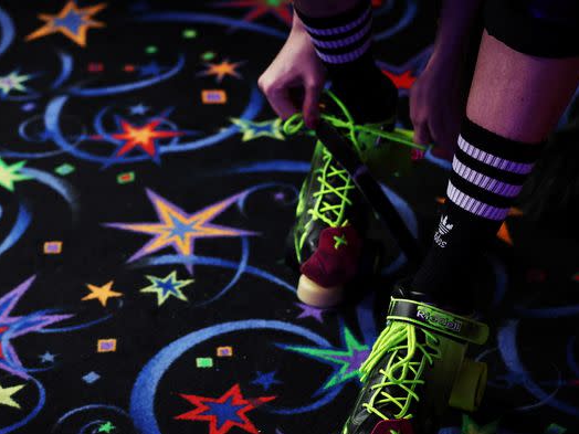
Question: longest dimension the skate ankle cuff near (x=438, y=320)
(Unit: m)
Answer: 0.10m

Question: Checking: how far is the skate ankle cuff near (x=438, y=320) from the roller skate near (x=401, y=402)? (Unit: m)
Answer: 0.08m

